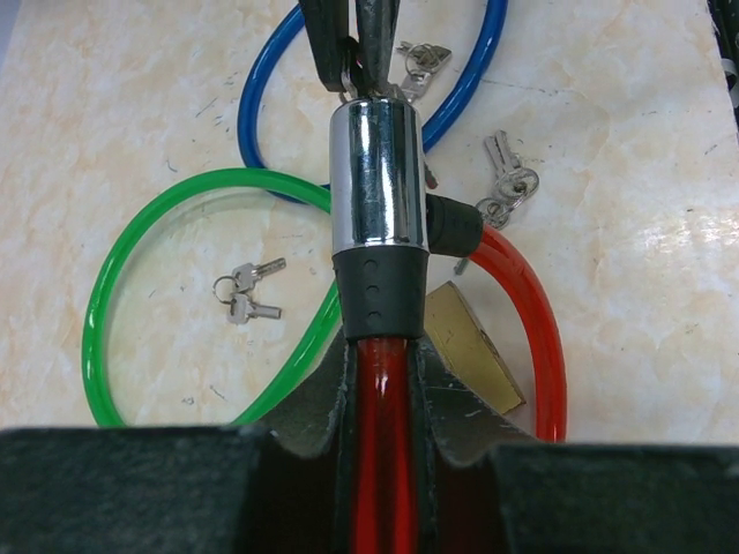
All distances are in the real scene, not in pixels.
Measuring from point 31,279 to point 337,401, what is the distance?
1.522 feet

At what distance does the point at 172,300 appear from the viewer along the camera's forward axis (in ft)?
1.16

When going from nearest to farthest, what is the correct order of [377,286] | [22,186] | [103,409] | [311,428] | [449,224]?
1. [311,428]
2. [377,286]
3. [449,224]
4. [103,409]
5. [22,186]

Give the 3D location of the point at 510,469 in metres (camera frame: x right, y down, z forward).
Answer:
(0.010, 0.013, 0.034)

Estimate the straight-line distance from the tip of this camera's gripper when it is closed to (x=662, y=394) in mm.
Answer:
126

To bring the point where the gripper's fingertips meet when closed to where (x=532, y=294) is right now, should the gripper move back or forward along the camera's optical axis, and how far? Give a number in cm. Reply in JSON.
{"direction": "forward", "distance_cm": 3.0}

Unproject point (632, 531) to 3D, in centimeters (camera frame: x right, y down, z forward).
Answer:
(1.6, 1.6, 3.0)

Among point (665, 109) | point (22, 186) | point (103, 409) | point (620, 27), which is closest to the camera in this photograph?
point (665, 109)

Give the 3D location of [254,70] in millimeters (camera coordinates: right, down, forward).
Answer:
(-84, -150, 366)

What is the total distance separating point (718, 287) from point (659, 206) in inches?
1.70

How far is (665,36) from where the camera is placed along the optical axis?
0.24 m

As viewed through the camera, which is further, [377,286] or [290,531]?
[377,286]

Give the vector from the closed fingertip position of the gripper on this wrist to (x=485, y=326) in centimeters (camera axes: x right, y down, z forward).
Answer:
(5.1, 0.4, 9.1)

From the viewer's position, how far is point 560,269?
0.23 m

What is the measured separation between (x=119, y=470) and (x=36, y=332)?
0.47 m

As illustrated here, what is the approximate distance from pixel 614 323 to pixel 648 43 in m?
0.14

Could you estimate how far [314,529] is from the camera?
58mm

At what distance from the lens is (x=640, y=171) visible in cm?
22.5

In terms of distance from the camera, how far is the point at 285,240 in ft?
1.04

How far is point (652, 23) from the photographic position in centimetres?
24.1

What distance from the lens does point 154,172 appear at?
1.335 feet

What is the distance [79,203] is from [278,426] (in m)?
0.45

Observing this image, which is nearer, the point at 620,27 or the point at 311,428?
the point at 311,428

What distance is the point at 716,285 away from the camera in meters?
0.20

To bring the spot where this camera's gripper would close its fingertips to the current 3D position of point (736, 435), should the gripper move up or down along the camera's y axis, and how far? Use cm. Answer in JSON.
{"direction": "down", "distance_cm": 4.1}

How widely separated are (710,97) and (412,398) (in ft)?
0.71
